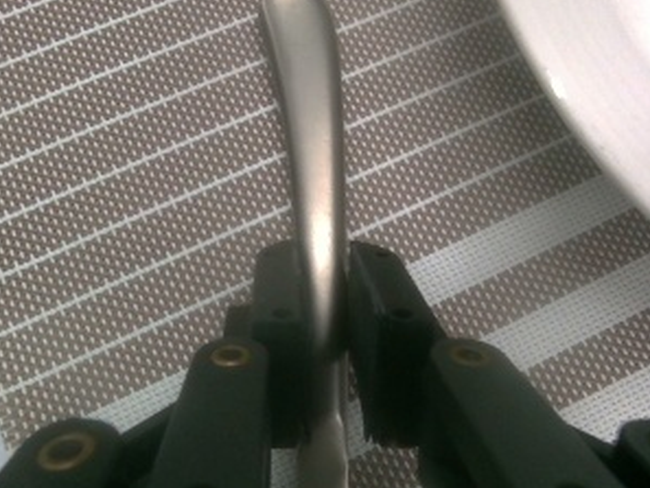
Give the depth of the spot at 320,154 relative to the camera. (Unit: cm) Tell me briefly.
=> Seen from the camera, the spot at 320,154 lies at a depth of 10.4 cm.
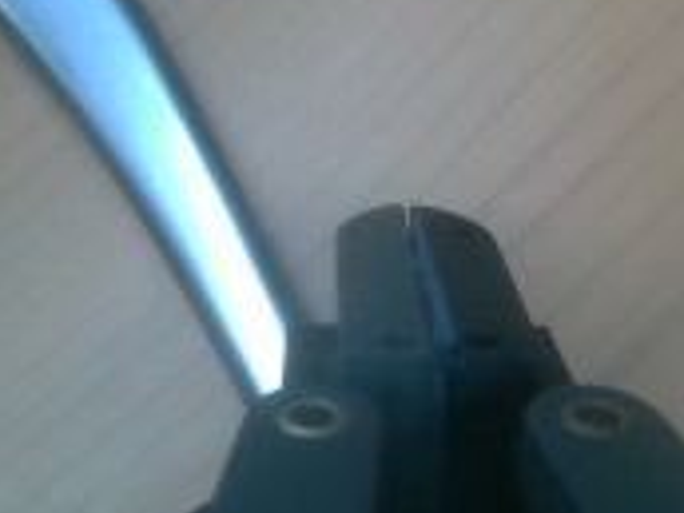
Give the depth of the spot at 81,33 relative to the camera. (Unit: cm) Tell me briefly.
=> Seen from the camera, the spot at 81,33 lies at a depth of 12.1 cm.
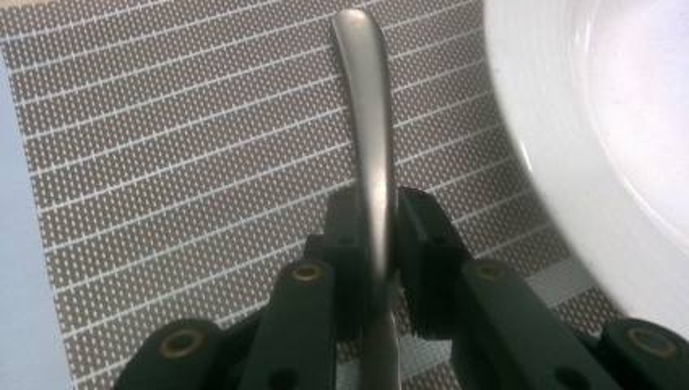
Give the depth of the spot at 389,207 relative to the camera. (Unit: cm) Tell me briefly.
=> Seen from the camera, the spot at 389,207 lies at a depth of 9.5 cm.
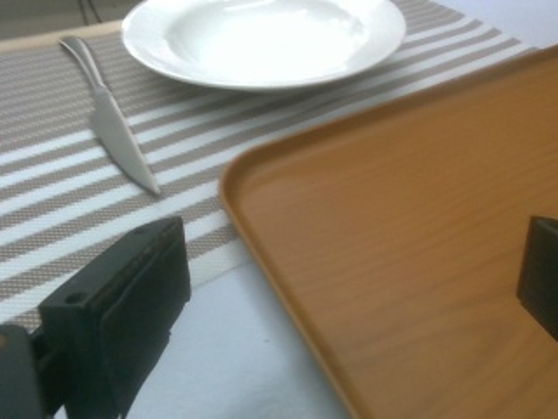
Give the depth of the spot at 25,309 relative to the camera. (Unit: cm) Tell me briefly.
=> Seen from the camera, the spot at 25,309 lies at a depth of 17.1 cm.
